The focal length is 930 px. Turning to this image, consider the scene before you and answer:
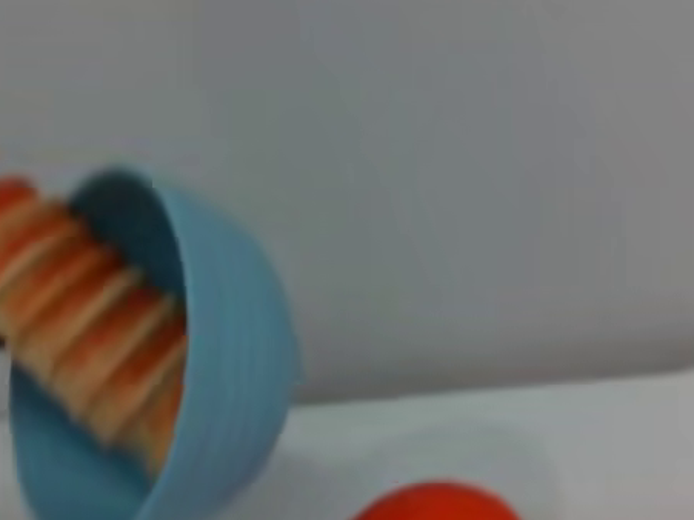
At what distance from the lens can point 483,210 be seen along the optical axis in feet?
1.671

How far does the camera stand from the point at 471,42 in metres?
0.462

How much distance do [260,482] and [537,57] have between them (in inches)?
11.07

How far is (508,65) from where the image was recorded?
1.517 feet

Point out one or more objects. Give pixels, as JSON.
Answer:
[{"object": "bread", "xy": [62, 316]}, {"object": "tilted bowl", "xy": [231, 356]}]

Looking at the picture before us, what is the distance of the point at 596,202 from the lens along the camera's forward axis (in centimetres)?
48.5

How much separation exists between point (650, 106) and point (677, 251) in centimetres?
8.0

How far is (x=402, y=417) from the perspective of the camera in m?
0.540

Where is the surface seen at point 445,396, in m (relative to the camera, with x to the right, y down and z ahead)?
(0.057, 0.079, 0.541)

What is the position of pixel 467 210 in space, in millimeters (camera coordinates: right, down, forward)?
(66, -27, 513)

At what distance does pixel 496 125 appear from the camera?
48.1 centimetres

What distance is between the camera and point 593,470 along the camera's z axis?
430 millimetres

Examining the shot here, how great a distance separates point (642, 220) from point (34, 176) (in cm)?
38.0

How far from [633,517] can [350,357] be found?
0.787 feet

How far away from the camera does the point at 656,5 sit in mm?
423
